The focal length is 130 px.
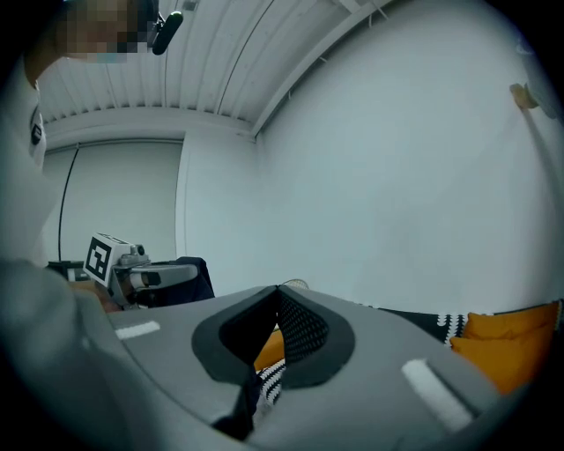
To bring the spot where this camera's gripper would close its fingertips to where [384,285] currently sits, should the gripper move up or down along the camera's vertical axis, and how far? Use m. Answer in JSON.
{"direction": "down", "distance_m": 0.321}

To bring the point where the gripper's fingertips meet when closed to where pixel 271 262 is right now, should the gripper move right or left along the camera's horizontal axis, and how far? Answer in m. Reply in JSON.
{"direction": "left", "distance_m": 0.108}

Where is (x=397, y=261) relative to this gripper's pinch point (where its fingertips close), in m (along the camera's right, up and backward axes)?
(0.658, -0.160, -0.489)

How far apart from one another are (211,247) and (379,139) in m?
1.755

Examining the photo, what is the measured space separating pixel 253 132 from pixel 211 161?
79.2 centimetres

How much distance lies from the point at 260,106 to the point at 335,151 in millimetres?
1371

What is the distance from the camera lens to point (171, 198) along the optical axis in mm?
1358

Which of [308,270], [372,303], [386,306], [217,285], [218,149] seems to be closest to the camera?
[386,306]

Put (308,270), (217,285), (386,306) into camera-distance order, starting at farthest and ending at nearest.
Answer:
1. (217,285)
2. (308,270)
3. (386,306)

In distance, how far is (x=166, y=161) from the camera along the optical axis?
1350mm

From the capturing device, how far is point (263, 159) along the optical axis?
175.9cm

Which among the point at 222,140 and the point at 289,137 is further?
the point at 222,140

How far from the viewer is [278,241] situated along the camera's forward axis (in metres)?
1.496

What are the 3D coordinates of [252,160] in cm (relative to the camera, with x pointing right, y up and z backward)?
(-40.9, 89.7, -178.1)

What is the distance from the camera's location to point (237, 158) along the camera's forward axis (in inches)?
65.58

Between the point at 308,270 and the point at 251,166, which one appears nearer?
the point at 308,270

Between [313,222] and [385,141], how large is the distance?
2.609 ft

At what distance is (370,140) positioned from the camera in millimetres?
689

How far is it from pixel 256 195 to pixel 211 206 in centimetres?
59.3

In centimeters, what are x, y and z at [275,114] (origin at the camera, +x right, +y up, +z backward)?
(-8.1, 153.3, -157.7)

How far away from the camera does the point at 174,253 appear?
4.267 ft

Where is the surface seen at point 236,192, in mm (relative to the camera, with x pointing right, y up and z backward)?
(-559, 389, -1605)

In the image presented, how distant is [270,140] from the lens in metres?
1.649

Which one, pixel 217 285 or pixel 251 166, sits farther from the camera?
pixel 251 166

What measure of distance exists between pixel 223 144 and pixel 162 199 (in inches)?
42.13

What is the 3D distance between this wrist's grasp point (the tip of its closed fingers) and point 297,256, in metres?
1.205

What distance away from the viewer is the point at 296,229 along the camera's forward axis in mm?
1281
